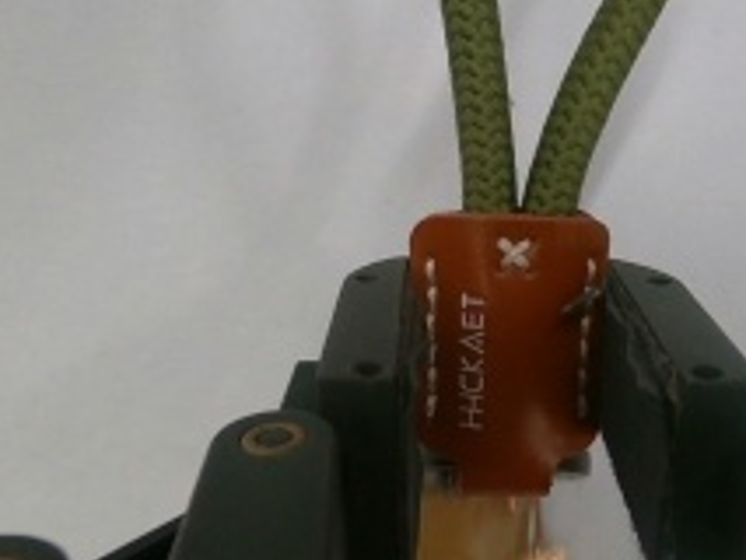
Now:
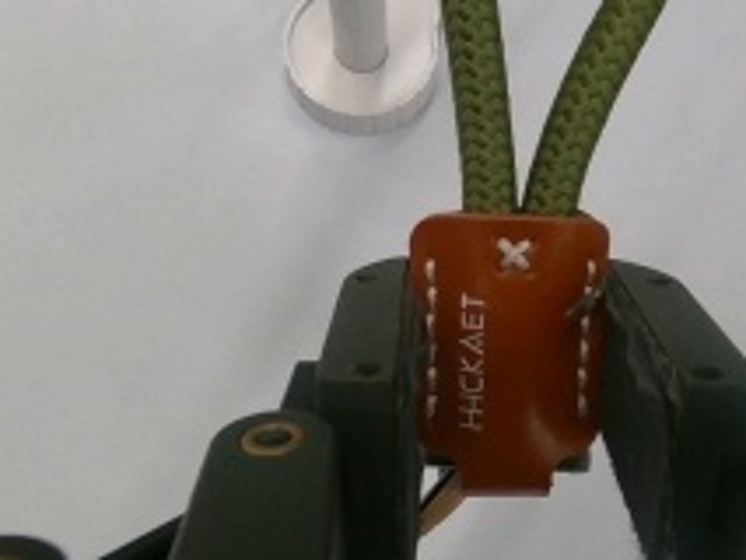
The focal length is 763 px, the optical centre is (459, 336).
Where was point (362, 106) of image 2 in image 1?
out of view
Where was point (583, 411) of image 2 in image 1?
on the gripper
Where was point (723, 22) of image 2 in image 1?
out of view
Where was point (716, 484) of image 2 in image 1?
on the gripper
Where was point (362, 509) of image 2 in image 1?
on the gripper
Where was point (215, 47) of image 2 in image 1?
out of view
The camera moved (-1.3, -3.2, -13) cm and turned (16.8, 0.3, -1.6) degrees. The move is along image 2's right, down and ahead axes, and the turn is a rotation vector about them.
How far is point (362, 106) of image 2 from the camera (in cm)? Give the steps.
Same point in image 1: out of view, so can't triangulate
Depth ≈ 28.2 cm
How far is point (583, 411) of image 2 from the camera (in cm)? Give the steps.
Same point in image 1: it moves with the camera, so can't triangulate
Depth ≈ 10.1 cm
